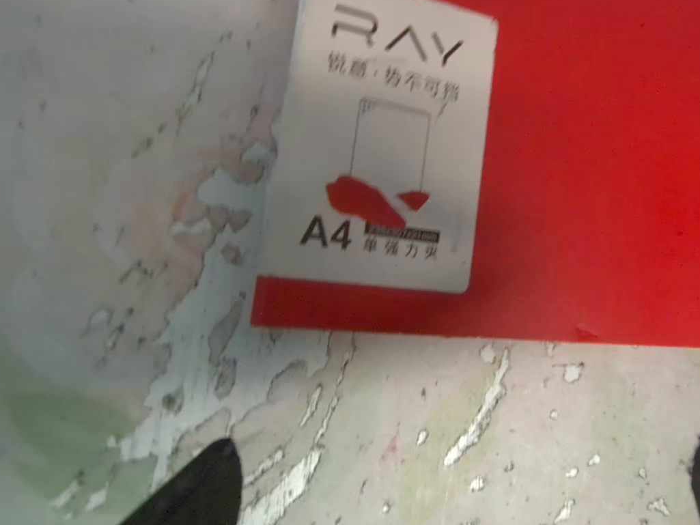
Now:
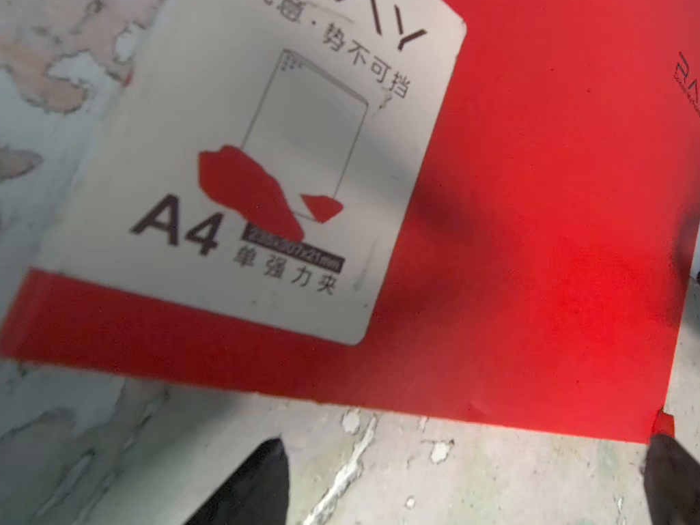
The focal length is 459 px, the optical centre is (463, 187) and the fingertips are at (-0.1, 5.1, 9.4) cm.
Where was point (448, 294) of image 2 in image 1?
[533, 243]
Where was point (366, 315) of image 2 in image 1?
[466, 269]
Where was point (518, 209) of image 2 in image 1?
[586, 157]
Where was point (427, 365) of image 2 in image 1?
[527, 301]
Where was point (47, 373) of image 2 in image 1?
[285, 338]
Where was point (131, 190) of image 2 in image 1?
[292, 218]
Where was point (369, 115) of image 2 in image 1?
[432, 123]
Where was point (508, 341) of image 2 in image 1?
[605, 271]
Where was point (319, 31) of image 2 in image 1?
[381, 77]
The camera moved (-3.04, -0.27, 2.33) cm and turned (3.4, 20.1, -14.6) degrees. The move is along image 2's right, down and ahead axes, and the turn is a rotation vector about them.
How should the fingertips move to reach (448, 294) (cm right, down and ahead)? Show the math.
Same point in image 1: (533, 243)
Lens distortion: small
Corrected for the turn = (533, 243) rotated by (-3.4, -20.1, 14.6) degrees = (351, 267)
Disparity in x = 351 - 448 = -97 px
Pixels from centre = 351 - 463 = -112 px
Depth = (focal length * move right - pixels from centre * move ahead) / disparity = (459 * (-3.04) - (-112) * 2.33) / (-97) = (-1395.36 - (-260.96)) / (-97) = -1134.4 / (-97) = 11.7 cm
Right of the camera ≈ -0.4 cm
Down from the camera ≈ 2.6 cm
From the fingertips = (right, down, depth) - fingertips = (-0.4, 2.6, 11.7) - (-0.1, 5.1, 9.4) = (-0.3, -2.5, 2.3) cm
Between the fingers? no
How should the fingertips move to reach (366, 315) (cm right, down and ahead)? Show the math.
Same point in image 1: (466, 269)
Lens distortion: small
Corrected for the turn = (466, 269) rotated by (-3.4, -20.1, 14.6) degrees = (272, 281)
Disparity in x = 272 - 366 = -94 px
Pixels from centre = 272 - 463 = -191 px
Depth = (focal length * move right - pixels from centre * move ahead) / disparity = (459 * (-3.04) - (-191) * 2.33) / (-94) = (-1395.36 - (-445.03)) / (-94) = -950.33 / (-94) = 10.1 cm
Right of the camera ≈ -2.2 cm
Down from the camera ≈ 2.6 cm
From the fingertips = (right, down, depth) - fingertips = (-2.2, 2.6, 10.1) - (-0.1, 5.1, 9.4) = (-2.1, -2.5, 0.7) cm
Between the fingers? no
